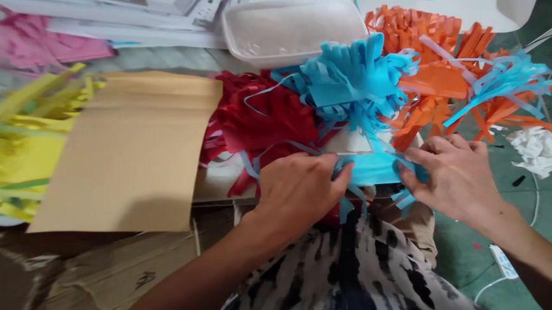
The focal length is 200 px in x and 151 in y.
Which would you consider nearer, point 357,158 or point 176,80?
point 357,158

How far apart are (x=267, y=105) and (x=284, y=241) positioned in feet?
0.684

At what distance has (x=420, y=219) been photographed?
407 millimetres

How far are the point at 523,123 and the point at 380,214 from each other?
385mm

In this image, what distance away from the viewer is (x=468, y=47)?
0.246m

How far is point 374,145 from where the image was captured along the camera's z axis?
268 millimetres

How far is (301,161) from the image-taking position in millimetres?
217

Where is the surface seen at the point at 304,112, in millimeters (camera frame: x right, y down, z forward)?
(36, -75, 268)

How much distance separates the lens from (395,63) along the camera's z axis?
0.239 m

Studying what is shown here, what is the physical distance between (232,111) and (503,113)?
386 millimetres

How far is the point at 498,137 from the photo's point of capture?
0.731 ft

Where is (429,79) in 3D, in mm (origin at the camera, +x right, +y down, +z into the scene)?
(220, -149, 235)

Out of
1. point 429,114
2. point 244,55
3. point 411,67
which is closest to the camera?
point 411,67

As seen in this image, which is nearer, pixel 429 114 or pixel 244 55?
pixel 429 114

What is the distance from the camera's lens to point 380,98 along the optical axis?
0.795ft

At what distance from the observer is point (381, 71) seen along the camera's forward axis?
240mm

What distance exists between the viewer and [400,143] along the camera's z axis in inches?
10.12

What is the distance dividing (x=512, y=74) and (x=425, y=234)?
0.457m

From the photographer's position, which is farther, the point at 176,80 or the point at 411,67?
the point at 176,80

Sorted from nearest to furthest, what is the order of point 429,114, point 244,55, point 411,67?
point 411,67 < point 429,114 < point 244,55

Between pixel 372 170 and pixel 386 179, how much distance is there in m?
0.026

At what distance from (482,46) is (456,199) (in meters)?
0.369

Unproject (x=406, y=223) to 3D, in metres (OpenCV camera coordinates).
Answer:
(0.291, 0.214, 0.413)
